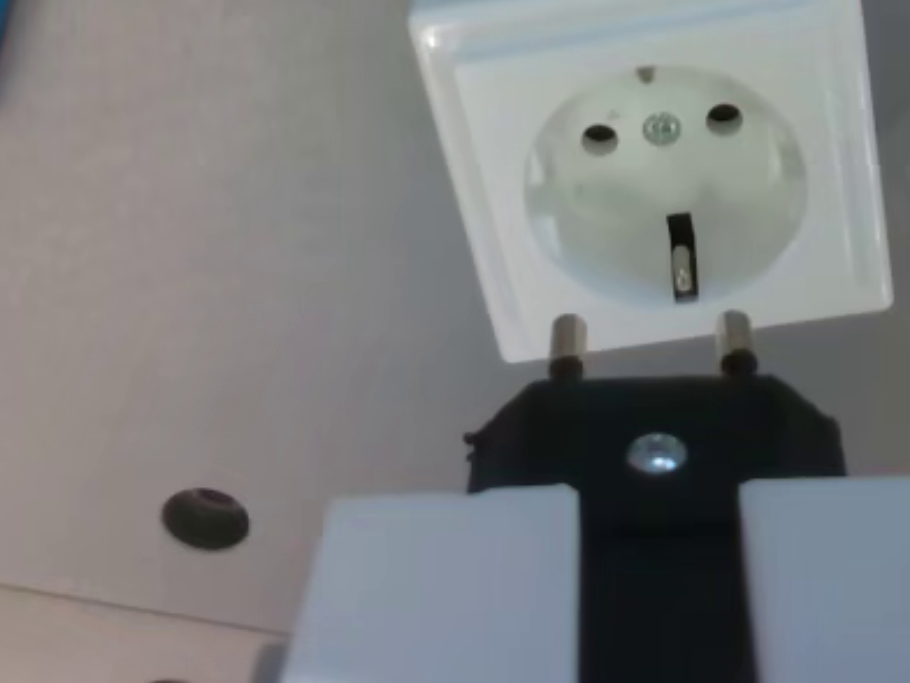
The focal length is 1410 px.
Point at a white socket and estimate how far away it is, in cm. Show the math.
Pixel: (637, 29)
Edge pixels: (437, 127), (864, 66)
Apparent size = √((864 - 437)² + (127 - 66)²) = 431 px
True size ≈ 5.8 cm
Distance = focal length · true size / apparent size = 1410 · 5.8 / 431 = 19.0 cm
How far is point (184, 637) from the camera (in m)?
0.310
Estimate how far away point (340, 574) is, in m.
0.101
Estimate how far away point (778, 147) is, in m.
0.203
